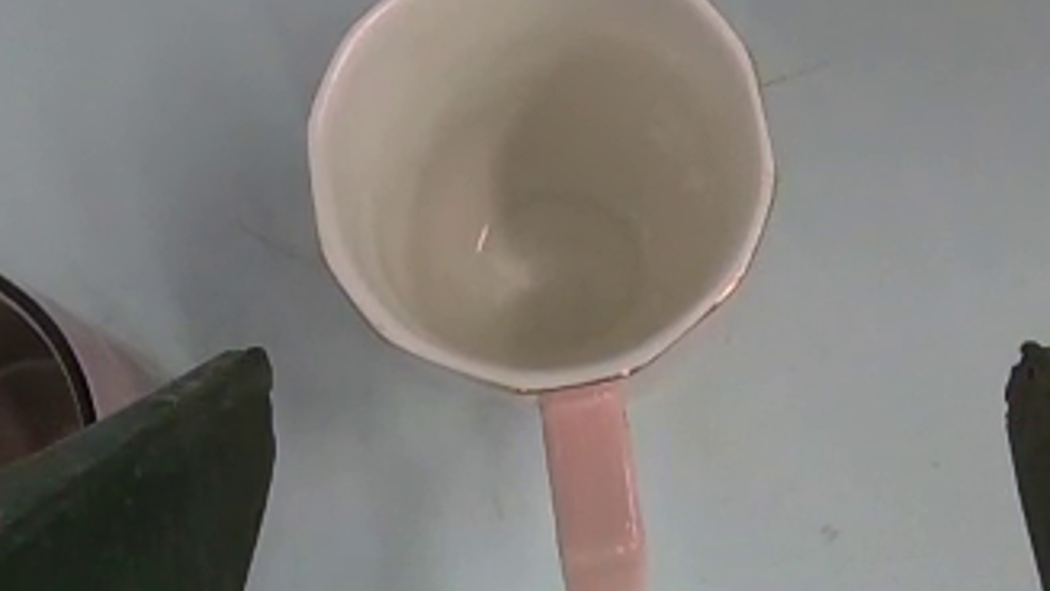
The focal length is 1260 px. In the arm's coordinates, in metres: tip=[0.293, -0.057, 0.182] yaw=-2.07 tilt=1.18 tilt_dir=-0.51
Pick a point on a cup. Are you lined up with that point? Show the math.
Cup: pixel (541, 158)
Spot straight below the gripper: (641, 456)
Gap right in the image ≈ -0.024 m
Gap up in the image ≈ 0.080 m
Image right, in the arm's axes = (cos(yaw), sin(yaw)) = (cos(-2.07), sin(-2.07)) = (-0.479, -0.878)
Image up, in the arm's axes = (-sin(yaw), cos(yaw)) = (0.878, -0.479)
Move = gap right · image right + gap up · image up = -0.024 · (-0.479, -0.878) + 0.080 · (0.878, -0.479) = (0.082, -0.017) m
Target = tip + move = (0.293, -0.057) + (0.082, -0.017) = (0.375, -0.074) m
Distance to move = √(0.082² + (-0.017)²) = 0.084 m
Lined up (within 0.02 m)? 0.084 ≥ 0.02, so no
